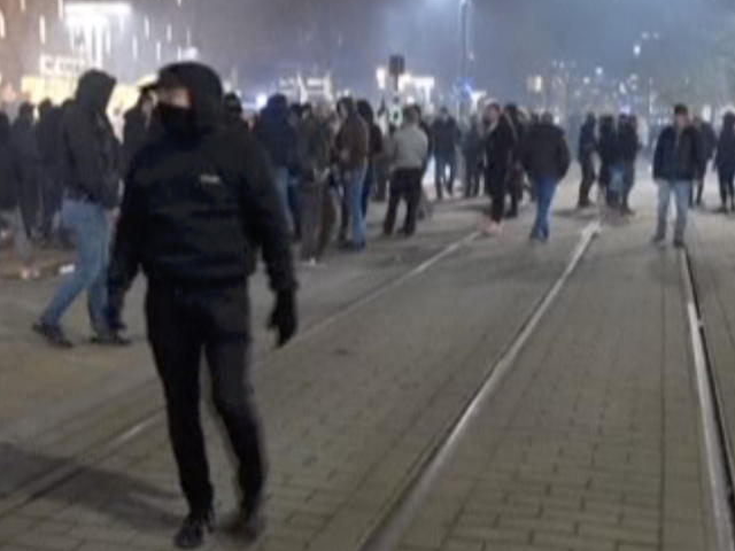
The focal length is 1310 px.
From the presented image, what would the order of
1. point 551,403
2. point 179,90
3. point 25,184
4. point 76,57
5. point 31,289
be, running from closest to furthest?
1. point 179,90
2. point 551,403
3. point 31,289
4. point 25,184
5. point 76,57

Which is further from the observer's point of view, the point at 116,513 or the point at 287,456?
the point at 287,456

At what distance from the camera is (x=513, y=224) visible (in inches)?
888

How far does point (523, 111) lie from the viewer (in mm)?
25244

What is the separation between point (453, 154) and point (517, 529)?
77.9ft

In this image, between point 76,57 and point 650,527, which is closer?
point 650,527

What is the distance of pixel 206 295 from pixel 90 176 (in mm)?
4516

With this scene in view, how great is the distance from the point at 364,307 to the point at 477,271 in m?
3.40

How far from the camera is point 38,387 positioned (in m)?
8.56

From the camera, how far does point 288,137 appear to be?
52.2 ft

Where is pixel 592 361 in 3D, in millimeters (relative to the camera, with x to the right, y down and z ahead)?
(1696, 654, 10154)

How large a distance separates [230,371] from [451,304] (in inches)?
302

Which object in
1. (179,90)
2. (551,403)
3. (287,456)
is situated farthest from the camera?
(551,403)

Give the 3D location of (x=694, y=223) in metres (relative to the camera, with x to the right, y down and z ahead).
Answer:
(5.51, -0.88, 22.95)

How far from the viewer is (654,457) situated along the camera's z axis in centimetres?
734

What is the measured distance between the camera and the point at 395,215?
20756mm

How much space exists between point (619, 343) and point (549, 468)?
404 cm

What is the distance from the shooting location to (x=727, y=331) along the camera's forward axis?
458 inches

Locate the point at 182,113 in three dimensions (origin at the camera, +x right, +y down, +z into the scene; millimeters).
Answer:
(-756, -664, 5319)

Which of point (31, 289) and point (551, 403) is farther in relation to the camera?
point (31, 289)

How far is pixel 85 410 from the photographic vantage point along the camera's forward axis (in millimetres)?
7951

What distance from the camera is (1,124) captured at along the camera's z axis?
13444mm

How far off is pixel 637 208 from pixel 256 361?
18.6m
